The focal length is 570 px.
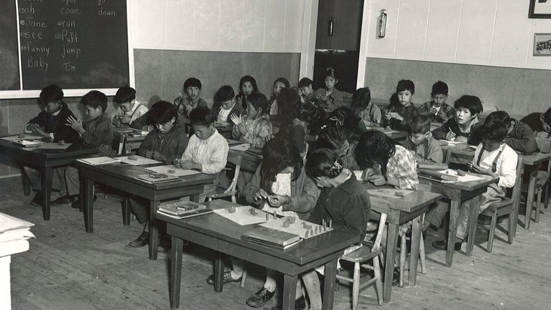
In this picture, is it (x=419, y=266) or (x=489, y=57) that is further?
(x=489, y=57)

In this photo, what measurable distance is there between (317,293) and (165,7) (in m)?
5.27

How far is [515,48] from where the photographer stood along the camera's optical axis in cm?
750

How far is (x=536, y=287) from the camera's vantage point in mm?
4273

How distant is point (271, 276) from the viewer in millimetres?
3682

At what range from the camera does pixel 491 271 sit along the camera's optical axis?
457cm

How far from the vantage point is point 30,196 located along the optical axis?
595 cm

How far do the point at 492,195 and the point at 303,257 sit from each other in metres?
2.90

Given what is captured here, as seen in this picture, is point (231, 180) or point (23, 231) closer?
point (23, 231)

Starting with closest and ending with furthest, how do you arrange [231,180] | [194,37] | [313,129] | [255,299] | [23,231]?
1. [23,231]
2. [255,299]
3. [231,180]
4. [313,129]
5. [194,37]

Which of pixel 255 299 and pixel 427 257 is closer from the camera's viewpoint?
pixel 255 299

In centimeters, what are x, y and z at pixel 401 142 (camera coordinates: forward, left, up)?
(696, -155, 16)

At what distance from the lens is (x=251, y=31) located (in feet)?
29.2

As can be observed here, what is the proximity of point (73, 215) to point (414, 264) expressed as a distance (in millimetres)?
3190

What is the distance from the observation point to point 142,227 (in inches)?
202

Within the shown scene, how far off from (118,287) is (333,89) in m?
5.51

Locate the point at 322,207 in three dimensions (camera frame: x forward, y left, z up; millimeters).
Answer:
(3590, -295, -333)

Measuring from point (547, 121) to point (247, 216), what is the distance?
15.4ft

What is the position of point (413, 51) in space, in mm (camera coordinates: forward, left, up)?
(8414, -2049, 1542)

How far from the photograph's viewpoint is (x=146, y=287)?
389cm

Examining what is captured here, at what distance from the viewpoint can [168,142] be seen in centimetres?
500

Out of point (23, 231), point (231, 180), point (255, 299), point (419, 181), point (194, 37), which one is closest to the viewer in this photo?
point (23, 231)

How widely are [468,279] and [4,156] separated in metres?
5.22
